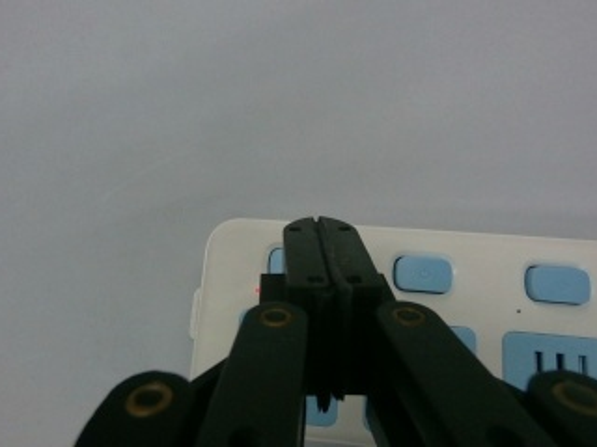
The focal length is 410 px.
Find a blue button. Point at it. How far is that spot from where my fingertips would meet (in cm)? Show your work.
Where the fingertips would meet: at (318, 250), depth ≈ 11.4 cm
Blue button: at (556, 284), depth ≈ 12.6 cm
Forward = object depth - fingertip depth = 12.6 - 11.4 = 1.2 cm
Right of the fingertips ≈ 7.6 cm
Down from the fingertips ≈ 1.1 cm
Straight-line distance = √(forward² + right² + down²) = √(1.2² + 7.6² + 1.1²) = 7.8 cm
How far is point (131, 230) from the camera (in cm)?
17.8
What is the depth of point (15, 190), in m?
0.188
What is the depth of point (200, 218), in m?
0.176
